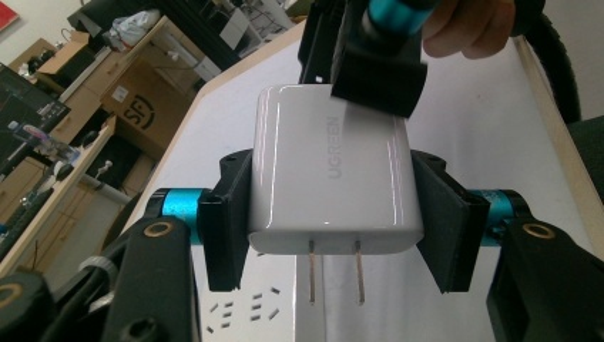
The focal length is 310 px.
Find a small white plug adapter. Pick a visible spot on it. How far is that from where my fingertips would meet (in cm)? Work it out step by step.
Where the fingertips would meet: at (328, 191), depth ≈ 11.4 cm
Small white plug adapter: at (334, 197), depth ≈ 8.9 cm
Forward = object depth − fingertip depth = 8.9 − 11.4 = -2.5 cm
Right of the fingertips ≈ 0.0 cm
Down from the fingertips ≈ 0.0 cm
Straight-line distance = √(forward² + right² + down²) = √((-2.5)² + 0.0² + 0.0²) = 2.5 cm
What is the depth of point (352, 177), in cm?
9.2
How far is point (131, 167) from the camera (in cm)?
252.5
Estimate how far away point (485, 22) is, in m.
0.153
